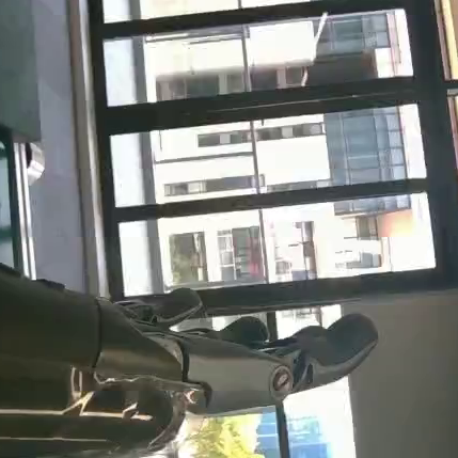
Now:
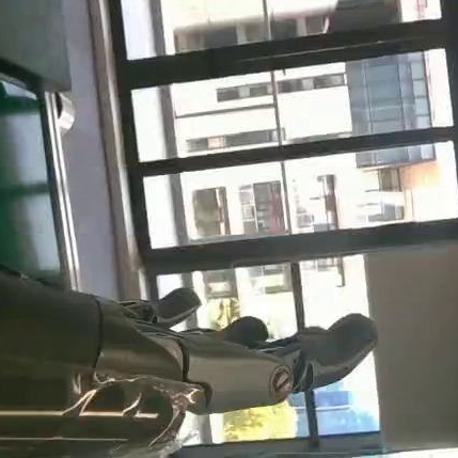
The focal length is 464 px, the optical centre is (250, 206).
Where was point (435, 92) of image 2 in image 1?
[409, 144]
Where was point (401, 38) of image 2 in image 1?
[376, 93]
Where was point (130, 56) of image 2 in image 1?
[111, 102]
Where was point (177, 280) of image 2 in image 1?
hidden
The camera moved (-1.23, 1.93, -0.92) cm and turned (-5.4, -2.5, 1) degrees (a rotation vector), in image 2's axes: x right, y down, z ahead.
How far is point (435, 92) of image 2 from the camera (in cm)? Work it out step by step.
Same point in image 1: (409, 144)
Lens distortion: small
With the camera's turn undone = (409, 144) rotated by (5.4, 2.5, -1) degrees = (434, 94)
Disparity in y = 94 - 92 = 2 px, too small to triangulate
Depth by eye ≈ 279.4 cm
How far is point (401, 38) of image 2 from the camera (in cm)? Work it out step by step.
Same point in image 1: (376, 93)
Lens distortion: small
With the camera's turn undone = (376, 93) rotated by (5.4, 2.5, -1) degrees = (400, 41)
Disparity in y = 41 - 38 = 3 px, too small to triangulate
Depth by eye ≈ 278.9 cm
